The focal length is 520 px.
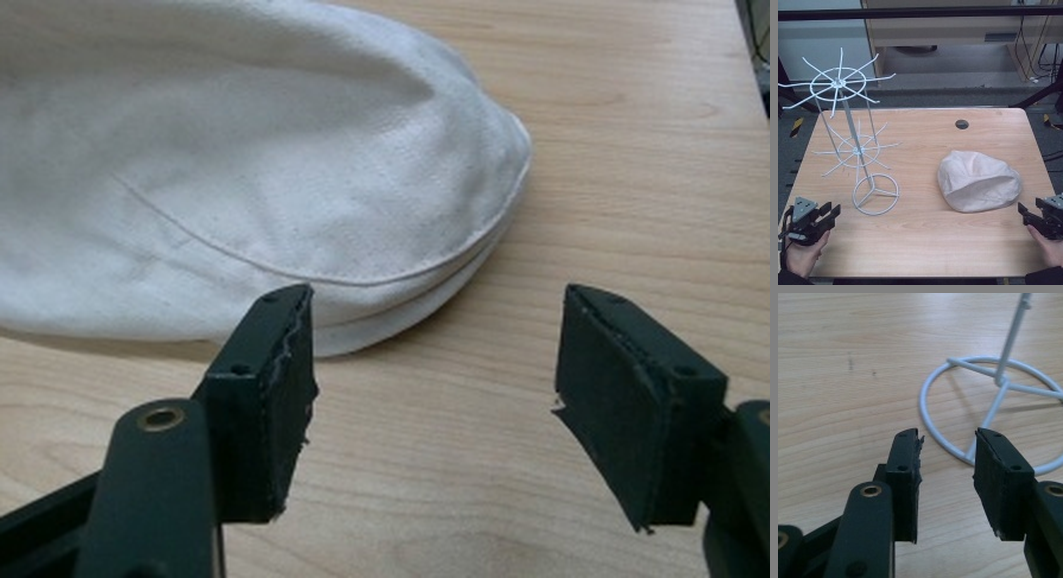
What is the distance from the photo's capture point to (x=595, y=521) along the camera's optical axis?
0.136m

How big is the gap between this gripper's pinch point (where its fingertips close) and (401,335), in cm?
6.4

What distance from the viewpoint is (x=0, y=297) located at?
177 millimetres

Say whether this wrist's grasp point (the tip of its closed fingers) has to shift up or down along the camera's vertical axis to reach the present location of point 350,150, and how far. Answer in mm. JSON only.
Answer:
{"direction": "up", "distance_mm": 48}

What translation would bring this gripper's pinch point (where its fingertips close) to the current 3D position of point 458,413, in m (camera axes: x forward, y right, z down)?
(0.045, 0.012, 0.031)

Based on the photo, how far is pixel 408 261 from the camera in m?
0.156

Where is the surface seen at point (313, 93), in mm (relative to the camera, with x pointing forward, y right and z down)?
(154, -21, -58)

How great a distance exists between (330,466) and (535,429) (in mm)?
60

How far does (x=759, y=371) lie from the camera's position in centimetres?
16.0

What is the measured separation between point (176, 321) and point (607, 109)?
215mm

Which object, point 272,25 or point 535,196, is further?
point 535,196

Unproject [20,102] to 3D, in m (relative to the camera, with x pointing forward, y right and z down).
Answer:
(0.165, -0.115, -0.059)

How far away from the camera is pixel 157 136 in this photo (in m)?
0.163

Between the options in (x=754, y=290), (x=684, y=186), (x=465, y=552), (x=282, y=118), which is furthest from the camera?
(x=684, y=186)

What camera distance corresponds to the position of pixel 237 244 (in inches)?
6.34

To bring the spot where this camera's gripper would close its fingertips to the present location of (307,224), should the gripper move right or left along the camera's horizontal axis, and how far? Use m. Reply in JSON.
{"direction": "left", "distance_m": 0.034}

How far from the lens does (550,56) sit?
0.281 meters

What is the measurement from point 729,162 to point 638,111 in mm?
48

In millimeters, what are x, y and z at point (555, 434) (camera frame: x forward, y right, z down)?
(151, 49, 42)

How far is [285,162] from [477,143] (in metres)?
0.059

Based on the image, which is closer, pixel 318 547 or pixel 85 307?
pixel 318 547

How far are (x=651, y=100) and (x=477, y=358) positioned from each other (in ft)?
0.567

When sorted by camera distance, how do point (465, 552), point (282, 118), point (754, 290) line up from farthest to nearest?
point (754, 290), point (282, 118), point (465, 552)

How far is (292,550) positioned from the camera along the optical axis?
13.6 centimetres

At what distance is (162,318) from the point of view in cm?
16.6
